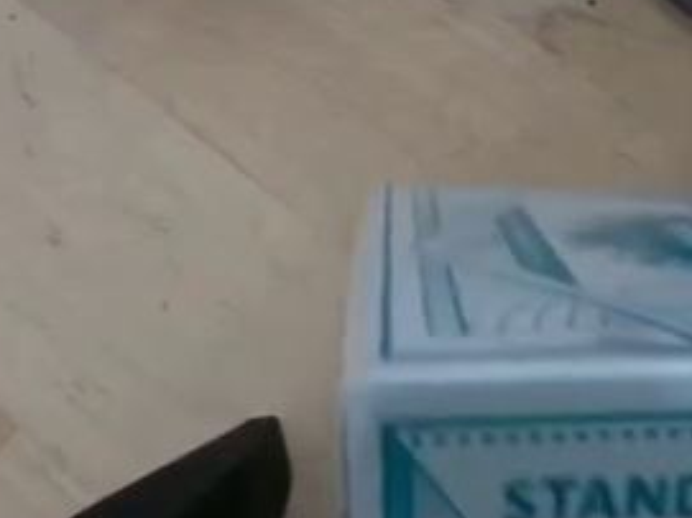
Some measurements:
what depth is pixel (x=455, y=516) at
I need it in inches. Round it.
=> Roughly 2 inches.
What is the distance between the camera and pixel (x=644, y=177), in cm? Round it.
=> I'd estimate 12 centimeters.
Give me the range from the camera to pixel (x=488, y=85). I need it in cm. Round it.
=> 12 centimeters from the camera.
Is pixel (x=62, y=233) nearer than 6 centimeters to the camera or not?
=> no
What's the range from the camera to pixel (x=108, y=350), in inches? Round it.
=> Depth: 4 inches.
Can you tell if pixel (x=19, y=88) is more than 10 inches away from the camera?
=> no
